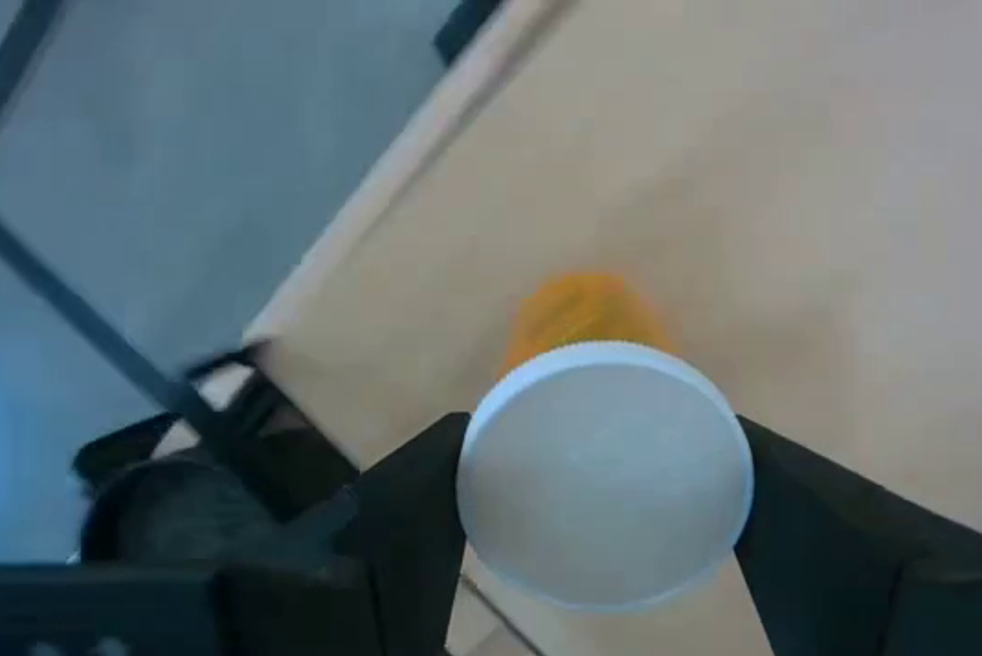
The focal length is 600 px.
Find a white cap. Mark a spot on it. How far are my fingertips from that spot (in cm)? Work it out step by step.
Where the fingertips would meet: pixel (596, 440), depth ≈ 11.0 cm
White cap: pixel (606, 460), depth ≈ 8.8 cm
Ahead = object depth − fingertip depth = 8.8 − 11.0 = -2.2 cm
Right of the fingertips ≈ 0.0 cm
Down from the fingertips ≈ -0.1 cm
Total distance = √(ahead² + right² + down²) = √((-2.2)² + 0.0² + (-0.1)²) = 2.2 cm
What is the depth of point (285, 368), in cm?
18.5
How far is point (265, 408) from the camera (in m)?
0.174
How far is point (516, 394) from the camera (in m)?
0.085
